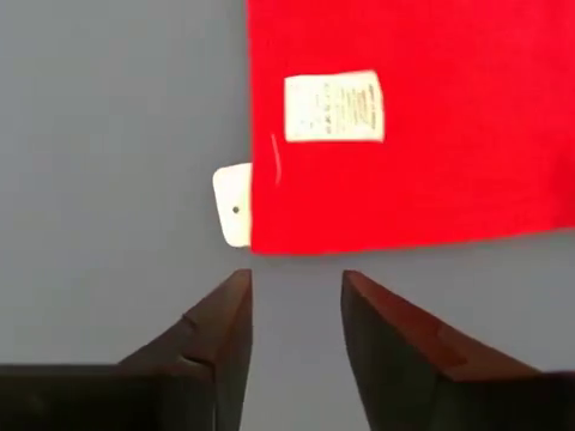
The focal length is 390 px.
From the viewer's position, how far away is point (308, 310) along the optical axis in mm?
170

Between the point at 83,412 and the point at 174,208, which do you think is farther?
the point at 174,208

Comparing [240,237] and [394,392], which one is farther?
[240,237]

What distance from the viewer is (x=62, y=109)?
17.3cm

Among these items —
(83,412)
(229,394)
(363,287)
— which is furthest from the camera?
(363,287)

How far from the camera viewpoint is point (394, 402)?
0.07 metres

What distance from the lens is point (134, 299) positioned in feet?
0.59

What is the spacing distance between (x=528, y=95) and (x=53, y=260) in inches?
8.64

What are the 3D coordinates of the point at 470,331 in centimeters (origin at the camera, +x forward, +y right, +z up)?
(16.4, 7.5, -4.8)

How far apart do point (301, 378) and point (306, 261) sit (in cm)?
5.4

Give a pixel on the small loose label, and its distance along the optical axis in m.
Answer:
[234, 207], 0.169 m

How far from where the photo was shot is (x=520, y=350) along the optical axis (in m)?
0.16

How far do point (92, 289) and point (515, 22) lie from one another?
0.698ft

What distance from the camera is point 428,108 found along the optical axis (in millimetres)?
157

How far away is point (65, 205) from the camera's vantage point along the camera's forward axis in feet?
0.58

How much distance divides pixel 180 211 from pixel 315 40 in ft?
0.30

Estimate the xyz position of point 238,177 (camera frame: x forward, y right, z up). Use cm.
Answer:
(16.8, -2.1, 1.6)

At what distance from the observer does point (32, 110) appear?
17.4cm
